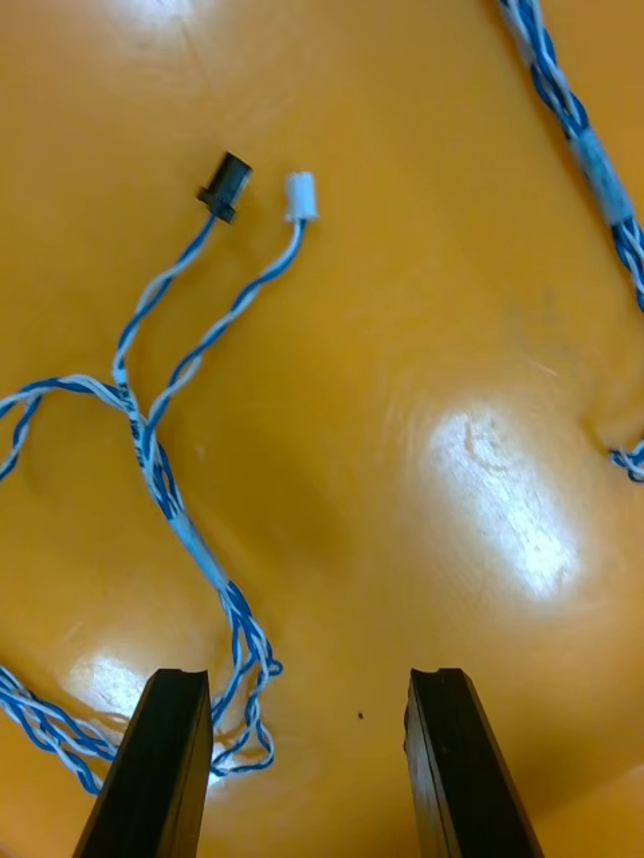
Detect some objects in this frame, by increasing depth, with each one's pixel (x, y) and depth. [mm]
1. blue white wire harness: [523, 18], 96 mm
2. blue white wire harness: [75, 742], 136 mm

